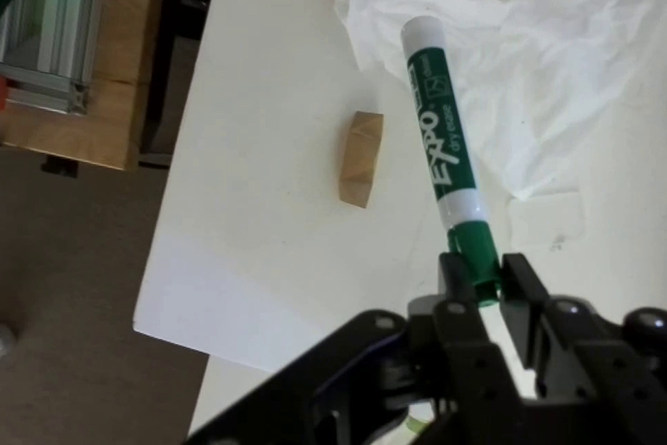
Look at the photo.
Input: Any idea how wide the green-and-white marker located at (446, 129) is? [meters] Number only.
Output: 0.016
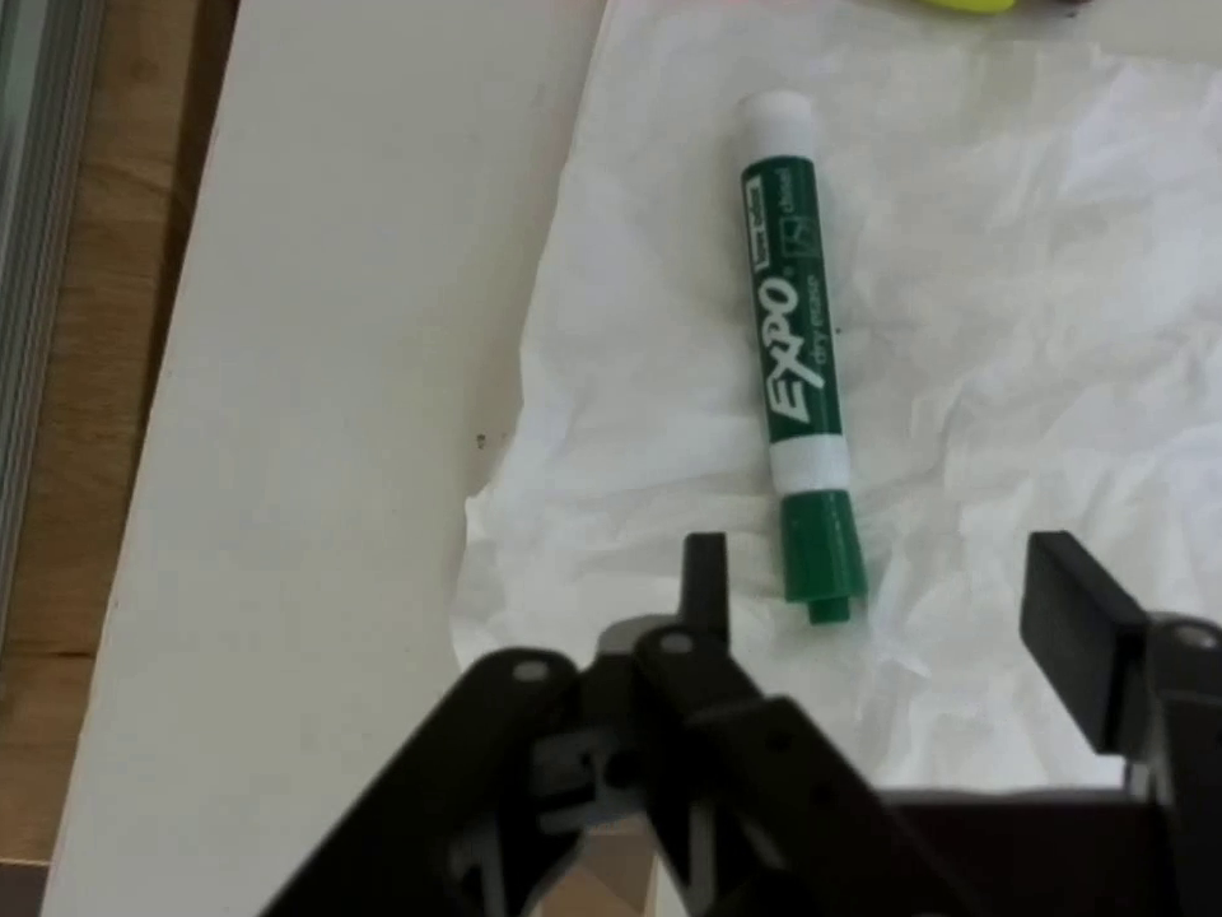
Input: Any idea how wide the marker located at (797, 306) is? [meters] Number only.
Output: 0.016
